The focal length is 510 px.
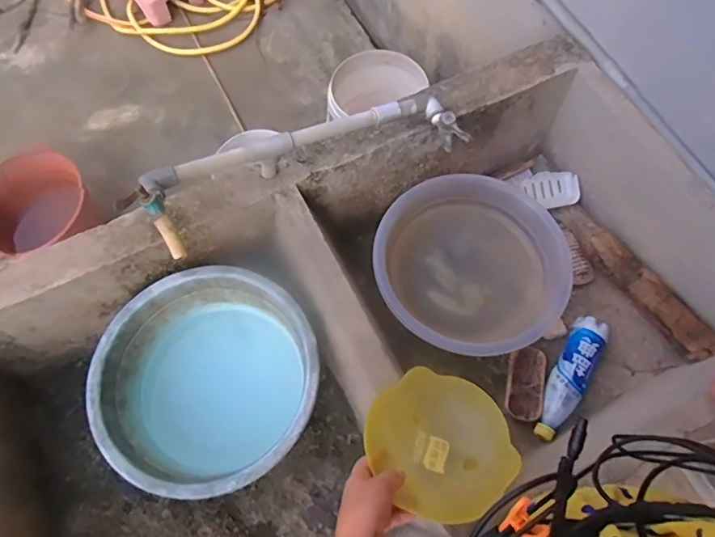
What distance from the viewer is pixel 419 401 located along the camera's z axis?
0.697m

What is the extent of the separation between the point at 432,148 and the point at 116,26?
5.638ft

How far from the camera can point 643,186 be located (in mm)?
949

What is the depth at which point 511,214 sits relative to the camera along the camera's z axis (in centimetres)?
99.6

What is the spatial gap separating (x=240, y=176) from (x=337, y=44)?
133.8cm

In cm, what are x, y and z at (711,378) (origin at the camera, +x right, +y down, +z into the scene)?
(51.6, 16.0, 74.1)

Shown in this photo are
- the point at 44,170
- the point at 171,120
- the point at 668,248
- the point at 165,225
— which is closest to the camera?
the point at 165,225

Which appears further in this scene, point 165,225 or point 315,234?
point 315,234

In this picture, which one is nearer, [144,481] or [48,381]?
[144,481]

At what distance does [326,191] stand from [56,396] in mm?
626

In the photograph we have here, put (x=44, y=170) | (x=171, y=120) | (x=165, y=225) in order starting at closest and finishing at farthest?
1. (x=165, y=225)
2. (x=44, y=170)
3. (x=171, y=120)

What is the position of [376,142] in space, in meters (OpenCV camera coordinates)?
(0.033, -0.219, 0.884)

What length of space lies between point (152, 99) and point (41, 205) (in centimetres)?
57.4

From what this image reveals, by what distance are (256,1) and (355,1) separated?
417 mm

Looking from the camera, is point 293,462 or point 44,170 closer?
point 293,462

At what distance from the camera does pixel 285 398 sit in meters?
1.181

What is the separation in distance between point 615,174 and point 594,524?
0.753m

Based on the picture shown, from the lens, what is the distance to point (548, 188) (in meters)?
1.073

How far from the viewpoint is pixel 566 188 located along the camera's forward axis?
1070mm

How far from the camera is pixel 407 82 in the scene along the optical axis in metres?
1.588

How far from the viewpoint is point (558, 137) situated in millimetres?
1073

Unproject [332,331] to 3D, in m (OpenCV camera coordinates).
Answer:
(-0.040, 0.102, 0.820)

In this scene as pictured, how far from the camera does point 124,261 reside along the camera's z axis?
0.828 meters
